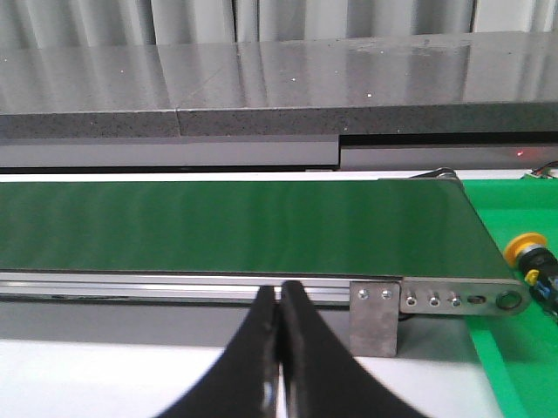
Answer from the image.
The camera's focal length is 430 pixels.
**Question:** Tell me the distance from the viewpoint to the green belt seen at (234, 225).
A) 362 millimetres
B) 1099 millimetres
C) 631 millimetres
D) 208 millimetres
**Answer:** A

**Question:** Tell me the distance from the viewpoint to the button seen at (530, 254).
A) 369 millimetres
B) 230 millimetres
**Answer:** A

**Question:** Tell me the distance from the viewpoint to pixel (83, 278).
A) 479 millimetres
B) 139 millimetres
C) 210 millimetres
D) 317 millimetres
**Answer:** D

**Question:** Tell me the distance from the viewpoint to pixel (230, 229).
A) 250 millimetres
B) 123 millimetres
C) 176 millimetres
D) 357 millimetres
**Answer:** D

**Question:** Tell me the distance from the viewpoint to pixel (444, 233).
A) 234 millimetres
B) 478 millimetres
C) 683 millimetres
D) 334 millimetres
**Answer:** D

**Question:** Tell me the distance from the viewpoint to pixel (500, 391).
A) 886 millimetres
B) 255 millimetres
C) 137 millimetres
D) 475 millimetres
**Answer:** B

